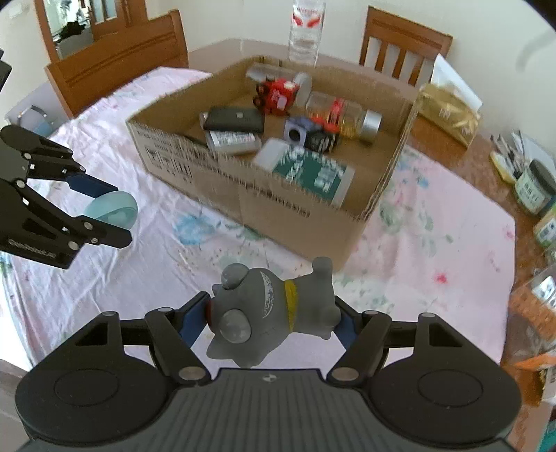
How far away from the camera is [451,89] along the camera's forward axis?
0.32 m

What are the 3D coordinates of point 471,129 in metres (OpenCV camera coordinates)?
(0.352, -0.191, 0.319)

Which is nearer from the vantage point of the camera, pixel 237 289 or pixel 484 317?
pixel 237 289

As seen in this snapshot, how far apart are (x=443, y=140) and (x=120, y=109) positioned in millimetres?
578

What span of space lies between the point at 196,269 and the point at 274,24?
56.98 inches

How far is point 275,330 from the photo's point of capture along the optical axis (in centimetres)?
10.9

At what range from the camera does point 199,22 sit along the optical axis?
47.84 inches

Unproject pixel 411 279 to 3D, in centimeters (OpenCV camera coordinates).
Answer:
(13.4, 3.8, 21.7)

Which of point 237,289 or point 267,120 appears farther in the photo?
point 267,120

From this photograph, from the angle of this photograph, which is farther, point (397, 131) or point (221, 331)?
point (397, 131)

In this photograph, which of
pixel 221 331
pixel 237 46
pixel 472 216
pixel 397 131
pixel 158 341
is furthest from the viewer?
pixel 237 46

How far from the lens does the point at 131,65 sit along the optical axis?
48.9cm

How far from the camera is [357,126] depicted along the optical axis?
274 millimetres

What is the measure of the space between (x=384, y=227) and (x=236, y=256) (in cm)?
15.0

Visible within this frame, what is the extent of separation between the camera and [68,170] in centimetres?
16.7

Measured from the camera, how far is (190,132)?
30.1cm

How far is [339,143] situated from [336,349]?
230 millimetres

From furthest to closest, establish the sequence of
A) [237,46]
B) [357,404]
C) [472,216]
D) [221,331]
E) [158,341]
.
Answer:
[237,46] → [472,216] → [221,331] → [158,341] → [357,404]

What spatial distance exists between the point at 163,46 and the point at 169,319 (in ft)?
2.41

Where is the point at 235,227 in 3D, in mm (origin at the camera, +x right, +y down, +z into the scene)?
(-32, -11, 244)

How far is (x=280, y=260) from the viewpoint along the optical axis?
226 millimetres

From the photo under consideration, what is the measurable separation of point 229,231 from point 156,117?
0.16 meters

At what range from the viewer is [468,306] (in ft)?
0.65
